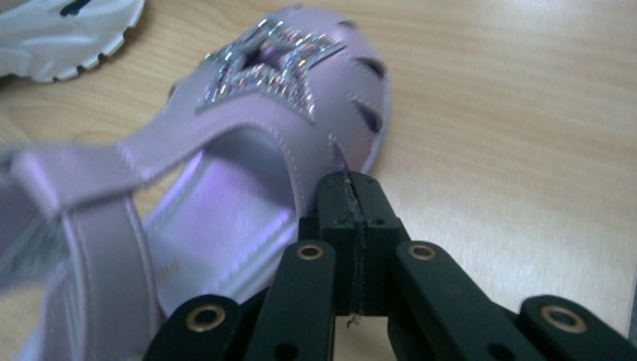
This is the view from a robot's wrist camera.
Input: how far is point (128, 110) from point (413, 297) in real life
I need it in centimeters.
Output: 16.8 centimeters.
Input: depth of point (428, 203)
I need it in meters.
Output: 0.121 meters.
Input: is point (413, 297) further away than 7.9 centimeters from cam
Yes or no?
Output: No.
